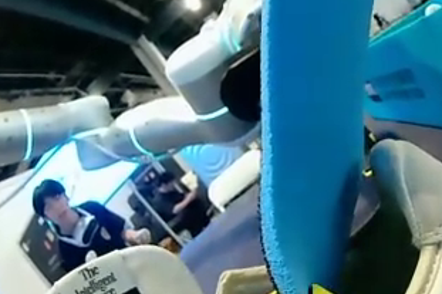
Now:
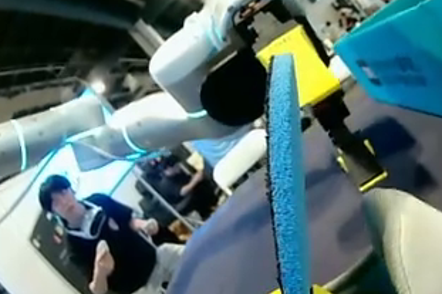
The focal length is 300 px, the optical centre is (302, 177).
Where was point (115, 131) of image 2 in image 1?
[122, 131]
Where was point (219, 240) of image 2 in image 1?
[216, 247]
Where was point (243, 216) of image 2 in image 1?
[241, 224]
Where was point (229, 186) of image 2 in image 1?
[223, 205]
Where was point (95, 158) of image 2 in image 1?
[100, 157]
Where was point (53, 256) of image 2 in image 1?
[42, 261]
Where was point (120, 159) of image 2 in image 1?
[124, 160]
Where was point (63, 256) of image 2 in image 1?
[52, 262]
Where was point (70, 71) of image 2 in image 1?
[70, 81]
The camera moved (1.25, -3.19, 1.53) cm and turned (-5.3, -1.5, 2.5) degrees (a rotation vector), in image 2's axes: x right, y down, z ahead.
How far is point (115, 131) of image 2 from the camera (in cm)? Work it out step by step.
Same point in image 1: (122, 131)
Lens distortion: too large to triangulate
Depth ≈ 47.6 cm
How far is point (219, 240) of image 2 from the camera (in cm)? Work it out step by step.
Same point in image 1: (216, 247)
Lens distortion: too large to triangulate
Depth ≈ 63.9 cm
